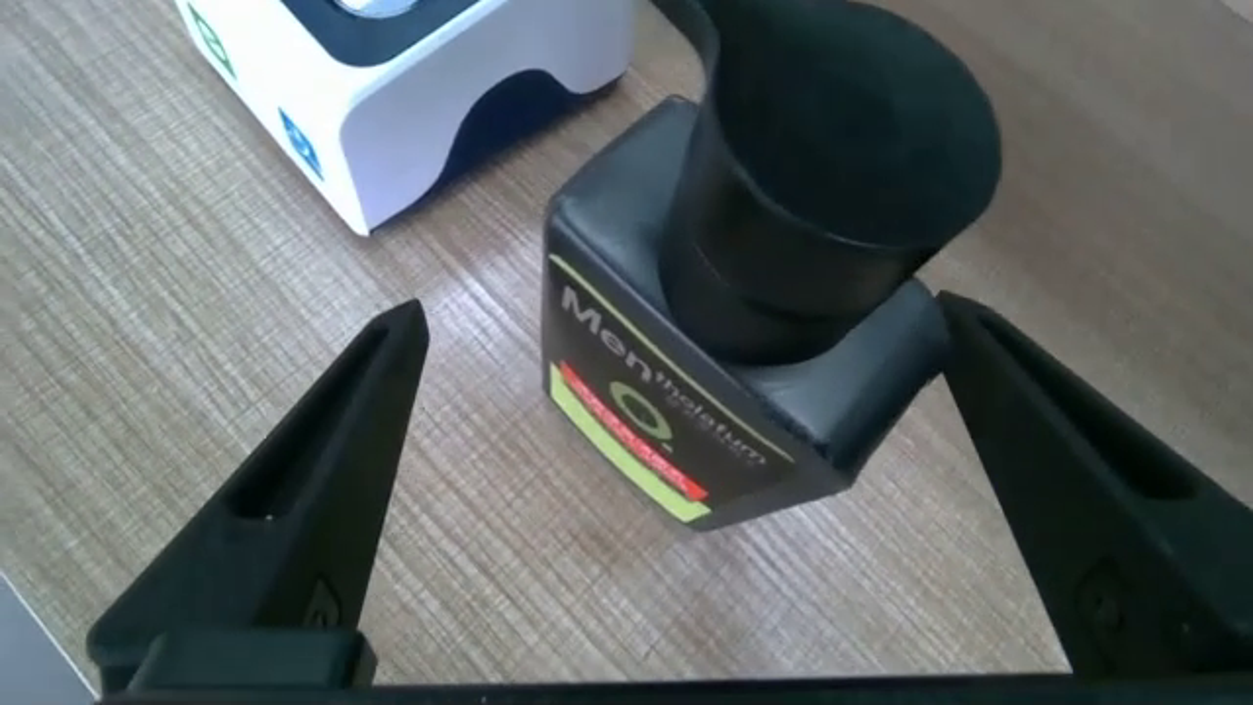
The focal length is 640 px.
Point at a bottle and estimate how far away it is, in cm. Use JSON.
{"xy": [746, 339], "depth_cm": 9.0}
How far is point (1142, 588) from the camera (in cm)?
7.2
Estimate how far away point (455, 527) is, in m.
0.176
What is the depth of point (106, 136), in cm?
19.9
